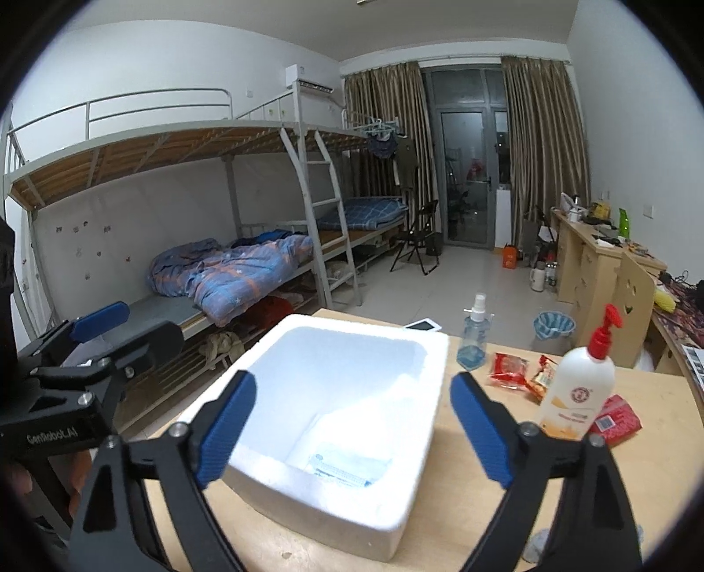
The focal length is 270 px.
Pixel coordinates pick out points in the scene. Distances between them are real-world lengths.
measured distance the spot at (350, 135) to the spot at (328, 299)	1.56 m
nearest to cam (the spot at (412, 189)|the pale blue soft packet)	the pale blue soft packet
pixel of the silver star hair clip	silver star hair clip not found
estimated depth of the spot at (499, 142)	2.68 m
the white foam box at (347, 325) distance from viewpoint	0.27 m
